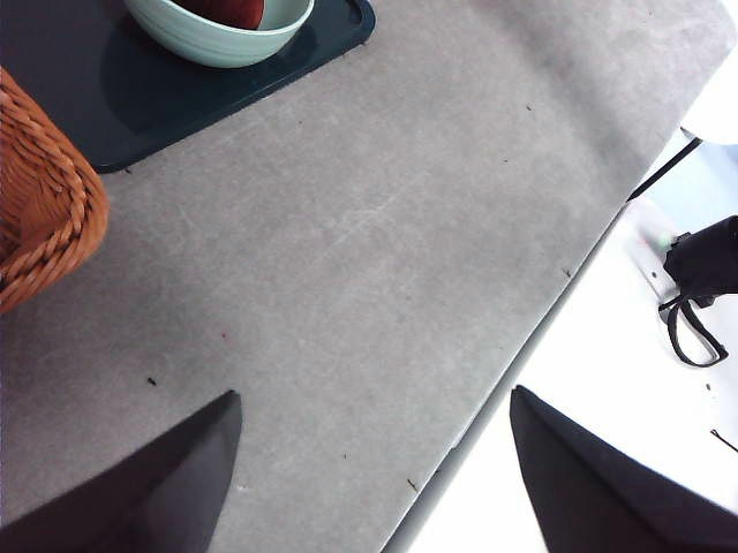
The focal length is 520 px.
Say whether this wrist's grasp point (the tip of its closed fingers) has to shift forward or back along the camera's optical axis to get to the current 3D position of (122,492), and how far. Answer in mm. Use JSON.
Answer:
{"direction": "back", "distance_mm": 44}

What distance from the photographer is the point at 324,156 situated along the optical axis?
1.198ft

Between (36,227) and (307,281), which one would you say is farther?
(307,281)

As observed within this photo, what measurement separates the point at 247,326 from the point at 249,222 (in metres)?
0.07

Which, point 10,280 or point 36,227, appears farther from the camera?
point 36,227

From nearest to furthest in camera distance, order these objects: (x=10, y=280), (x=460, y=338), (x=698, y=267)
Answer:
1. (x=10, y=280)
2. (x=460, y=338)
3. (x=698, y=267)

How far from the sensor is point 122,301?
0.910 ft

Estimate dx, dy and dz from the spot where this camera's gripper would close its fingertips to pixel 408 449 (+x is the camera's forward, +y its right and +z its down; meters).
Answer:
(0.196, 0.018, 0.076)

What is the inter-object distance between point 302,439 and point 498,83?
35.6cm

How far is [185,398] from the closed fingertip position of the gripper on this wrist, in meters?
0.19

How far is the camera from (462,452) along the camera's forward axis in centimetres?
33.5

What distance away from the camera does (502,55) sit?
1.610 ft

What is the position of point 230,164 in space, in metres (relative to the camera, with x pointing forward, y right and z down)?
(0.332, -0.093, -0.072)

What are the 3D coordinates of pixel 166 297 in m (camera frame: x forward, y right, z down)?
(0.288, -0.116, 0.011)

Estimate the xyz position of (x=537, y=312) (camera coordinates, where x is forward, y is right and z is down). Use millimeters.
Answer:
(401, 123, 27)

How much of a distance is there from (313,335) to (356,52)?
23.4 cm

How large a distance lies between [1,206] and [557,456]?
27.5 cm

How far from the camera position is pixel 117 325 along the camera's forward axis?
0.27 m

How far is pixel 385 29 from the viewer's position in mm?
435

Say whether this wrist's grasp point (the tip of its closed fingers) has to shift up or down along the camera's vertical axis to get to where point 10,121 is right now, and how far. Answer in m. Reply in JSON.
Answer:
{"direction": "up", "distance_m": 0.097}

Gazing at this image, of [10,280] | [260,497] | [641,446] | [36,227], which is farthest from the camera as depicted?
[641,446]

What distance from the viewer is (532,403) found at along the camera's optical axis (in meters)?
0.11

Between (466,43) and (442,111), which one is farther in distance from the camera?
(466,43)

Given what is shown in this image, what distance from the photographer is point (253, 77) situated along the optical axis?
1.168 ft

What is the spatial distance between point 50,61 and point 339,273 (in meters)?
0.21

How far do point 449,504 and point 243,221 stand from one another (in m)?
0.21

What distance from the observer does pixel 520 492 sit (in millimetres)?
341
